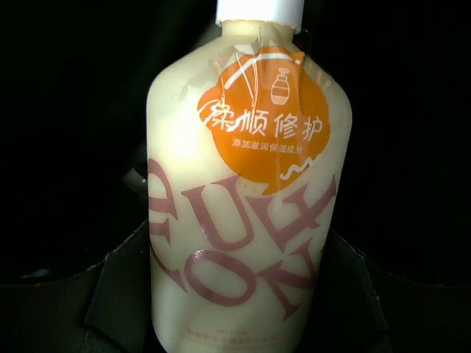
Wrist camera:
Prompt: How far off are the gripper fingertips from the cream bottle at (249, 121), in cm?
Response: Around 7.6 cm

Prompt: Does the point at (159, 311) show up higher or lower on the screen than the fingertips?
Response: Lower

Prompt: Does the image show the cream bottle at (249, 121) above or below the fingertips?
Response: Above

